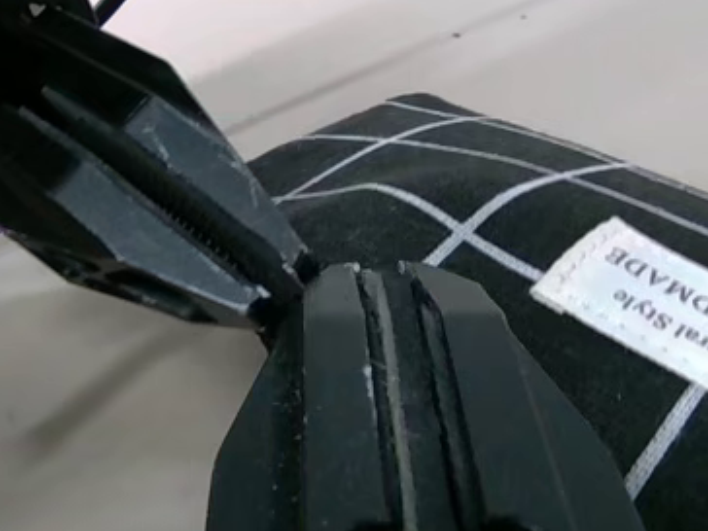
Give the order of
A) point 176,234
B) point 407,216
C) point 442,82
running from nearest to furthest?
1. point 176,234
2. point 407,216
3. point 442,82

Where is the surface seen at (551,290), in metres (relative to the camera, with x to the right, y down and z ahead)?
(0.030, 0.004, 0.120)

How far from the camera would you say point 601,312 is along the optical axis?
0.115m

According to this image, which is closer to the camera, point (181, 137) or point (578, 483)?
point (578, 483)

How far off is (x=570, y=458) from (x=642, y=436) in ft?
0.132

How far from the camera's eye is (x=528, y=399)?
0.228 feet

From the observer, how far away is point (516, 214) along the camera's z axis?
14.1 cm

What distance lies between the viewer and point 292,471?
64mm

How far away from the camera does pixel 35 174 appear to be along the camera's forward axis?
111mm

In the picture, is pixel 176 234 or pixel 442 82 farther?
pixel 442 82

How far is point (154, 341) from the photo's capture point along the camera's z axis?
0.702 feet

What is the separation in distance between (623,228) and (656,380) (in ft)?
0.122

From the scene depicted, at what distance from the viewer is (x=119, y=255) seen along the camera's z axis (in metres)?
0.103

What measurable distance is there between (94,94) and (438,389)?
0.080m

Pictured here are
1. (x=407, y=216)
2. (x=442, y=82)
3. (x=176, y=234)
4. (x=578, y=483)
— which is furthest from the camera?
(x=442, y=82)

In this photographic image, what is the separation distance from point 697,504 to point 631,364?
0.061 ft

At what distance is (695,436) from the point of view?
10.2 cm

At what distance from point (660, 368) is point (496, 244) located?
0.037 m

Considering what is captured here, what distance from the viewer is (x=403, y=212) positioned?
0.154 metres

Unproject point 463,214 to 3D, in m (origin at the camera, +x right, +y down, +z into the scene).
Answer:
(0.021, -0.010, 0.147)

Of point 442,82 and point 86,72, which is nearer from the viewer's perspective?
point 86,72

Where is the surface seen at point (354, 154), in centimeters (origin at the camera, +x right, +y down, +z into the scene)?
(0.0, -2.8, 19.0)
